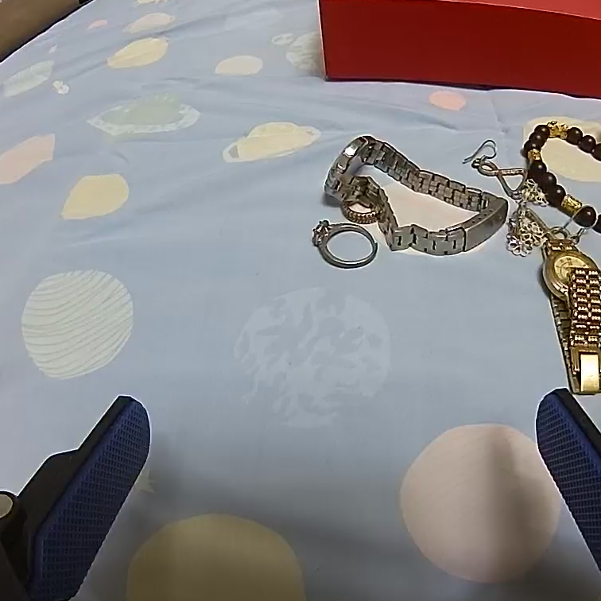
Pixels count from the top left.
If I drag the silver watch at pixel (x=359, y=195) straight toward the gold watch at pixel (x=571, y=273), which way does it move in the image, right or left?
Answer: Right
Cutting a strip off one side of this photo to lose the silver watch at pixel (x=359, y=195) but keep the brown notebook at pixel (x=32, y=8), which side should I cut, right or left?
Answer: Right
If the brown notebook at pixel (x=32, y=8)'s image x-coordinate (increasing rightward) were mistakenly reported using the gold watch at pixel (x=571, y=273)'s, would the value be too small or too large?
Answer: Too large
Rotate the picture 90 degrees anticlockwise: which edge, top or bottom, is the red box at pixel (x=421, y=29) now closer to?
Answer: Top
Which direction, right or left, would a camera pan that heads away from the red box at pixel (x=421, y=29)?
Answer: Left
